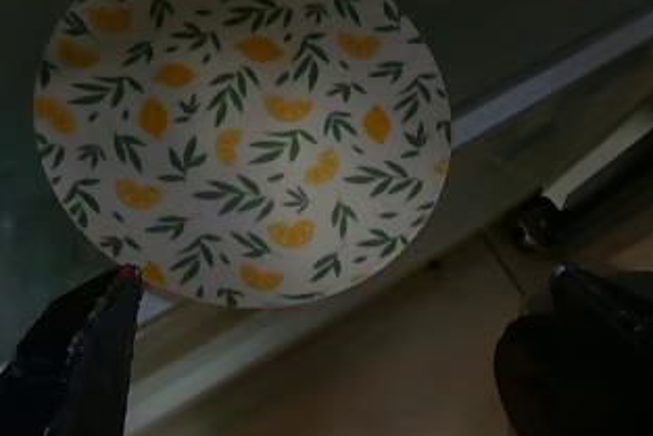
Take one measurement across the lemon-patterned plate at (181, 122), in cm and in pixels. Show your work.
Real size ≈ 14.0 cm
Edge pixels: (36, 122), (449, 122)
Apparent size = 449 − 36 = 413 px
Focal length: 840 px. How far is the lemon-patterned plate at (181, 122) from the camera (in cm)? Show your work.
Depth = focal length × real size ÷ apparent size = 840 × 14.0 ÷ 413 = 28.5 cm
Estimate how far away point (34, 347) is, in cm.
8.5
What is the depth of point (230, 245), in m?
0.269
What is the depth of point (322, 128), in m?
0.288
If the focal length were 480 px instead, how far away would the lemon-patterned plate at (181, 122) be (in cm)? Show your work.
Depth = focal length × real size ÷ apparent size = 480 × 14.0 ÷ 413 = 16.3 cm
